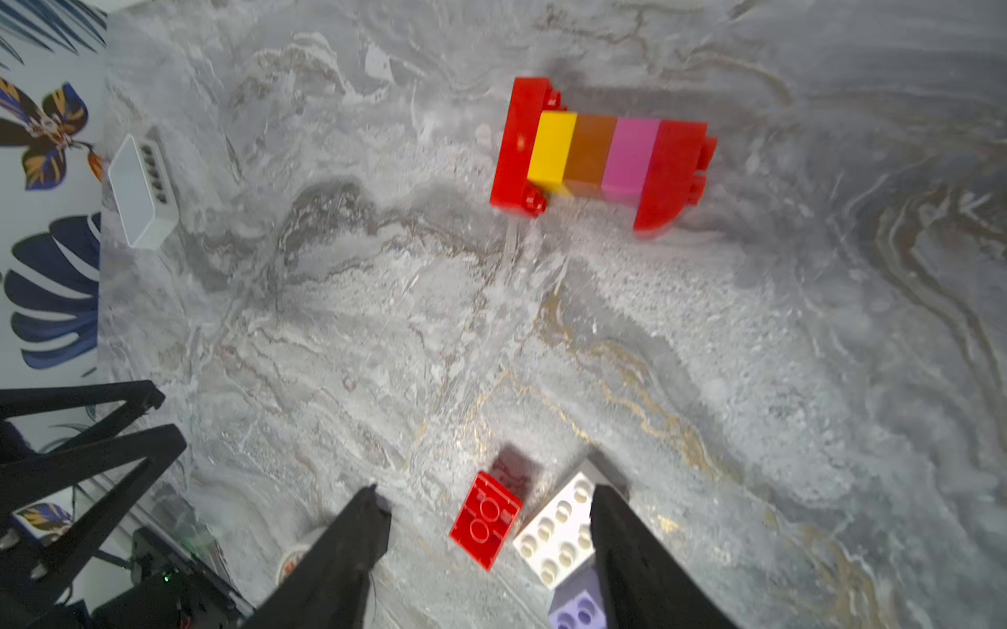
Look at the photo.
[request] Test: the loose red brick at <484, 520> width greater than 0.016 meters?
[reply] Yes.
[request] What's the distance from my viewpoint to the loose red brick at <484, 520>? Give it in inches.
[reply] 8.6 inches.
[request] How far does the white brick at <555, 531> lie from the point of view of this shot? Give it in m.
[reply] 0.201 meters.
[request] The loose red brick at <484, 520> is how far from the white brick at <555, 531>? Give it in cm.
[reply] 4.4 centimeters.
